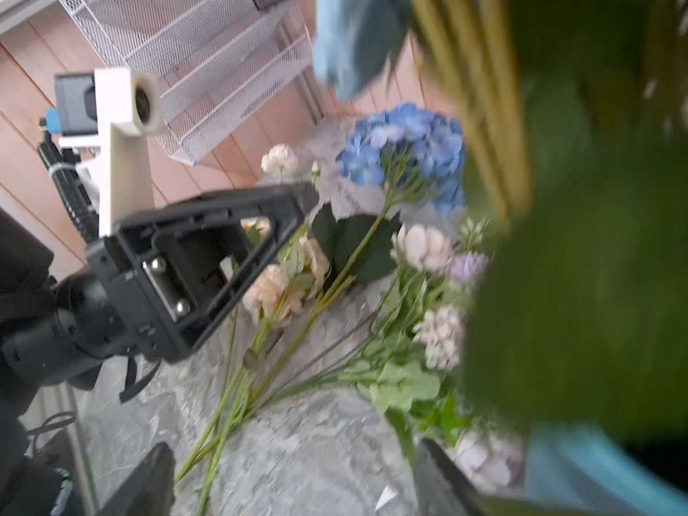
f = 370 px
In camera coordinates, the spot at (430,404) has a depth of 29 cm.
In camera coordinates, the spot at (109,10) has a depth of 55 cm.
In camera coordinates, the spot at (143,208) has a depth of 21 cm.
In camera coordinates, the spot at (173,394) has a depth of 46 cm.
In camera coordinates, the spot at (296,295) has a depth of 46 cm.
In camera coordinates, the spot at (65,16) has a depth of 53 cm.
